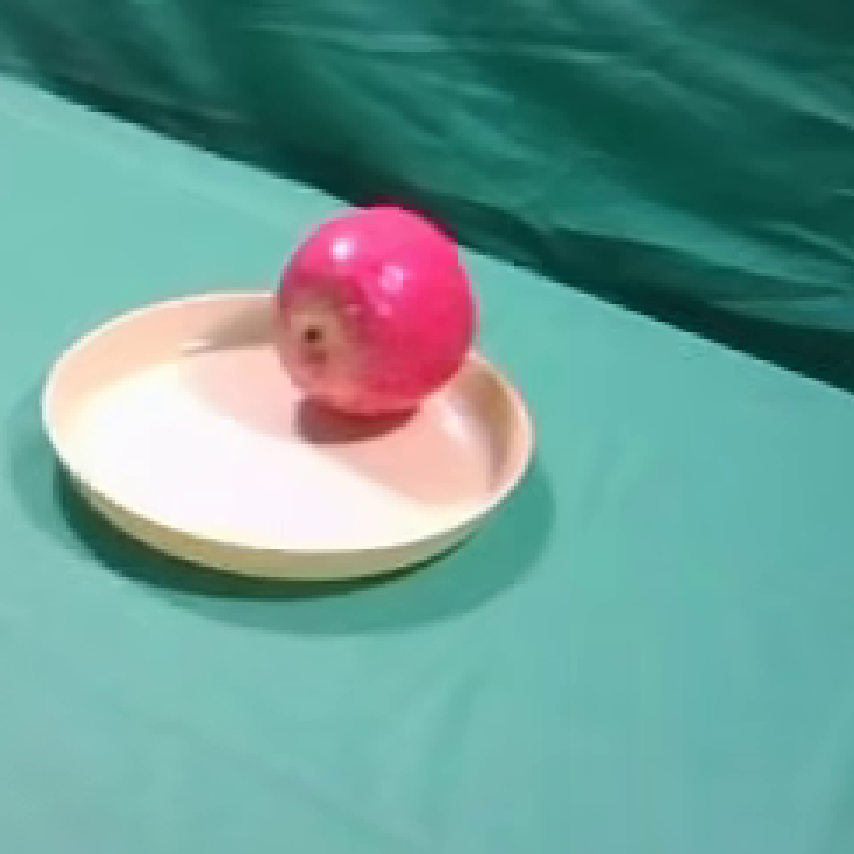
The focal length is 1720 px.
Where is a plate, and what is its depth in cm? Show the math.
Pixel: (183, 432)
Endpoints: (47, 378), (499, 504)
Span in pixels = sqrt((499 - 47)**2 + (504 - 378)**2) = 469 px
Actual span ~ 18.0 cm
Distance = focal length * actual span / span in pixels = 1720 * 18.0 / 469 = 66.0 cm
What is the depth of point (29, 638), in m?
0.566
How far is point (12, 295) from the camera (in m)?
0.754
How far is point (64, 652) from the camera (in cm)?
56.3
